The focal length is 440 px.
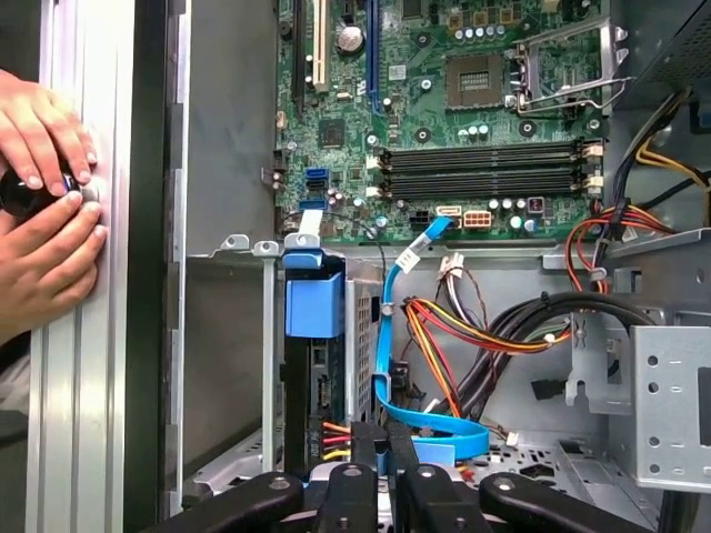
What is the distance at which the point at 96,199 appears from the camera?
1.372ft

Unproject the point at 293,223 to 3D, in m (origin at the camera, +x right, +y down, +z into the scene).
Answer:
(-0.049, -0.039, 0.351)

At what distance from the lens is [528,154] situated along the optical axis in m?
0.311

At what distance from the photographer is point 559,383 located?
1.035ft

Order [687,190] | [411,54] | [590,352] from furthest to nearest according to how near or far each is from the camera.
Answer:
[411,54]
[687,190]
[590,352]

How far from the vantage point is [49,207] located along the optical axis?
1.263 feet

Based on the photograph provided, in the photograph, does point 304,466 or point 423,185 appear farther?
point 423,185

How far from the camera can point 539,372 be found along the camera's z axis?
1.062 feet

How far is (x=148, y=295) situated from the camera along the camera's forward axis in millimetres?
204

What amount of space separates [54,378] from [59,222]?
0.156 metres

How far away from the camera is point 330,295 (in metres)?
0.202

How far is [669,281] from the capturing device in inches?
8.33

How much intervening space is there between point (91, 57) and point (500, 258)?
43.1 centimetres

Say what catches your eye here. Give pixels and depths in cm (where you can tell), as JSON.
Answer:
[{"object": "thin blue cable", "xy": [386, 322]}, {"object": "disk", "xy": [313, 317], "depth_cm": 20.2}]

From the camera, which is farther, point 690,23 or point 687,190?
point 687,190

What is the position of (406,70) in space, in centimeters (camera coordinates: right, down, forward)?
(3.9, -15.7, 34.0)

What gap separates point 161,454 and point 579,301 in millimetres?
239

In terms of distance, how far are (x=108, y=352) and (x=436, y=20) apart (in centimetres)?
40.9
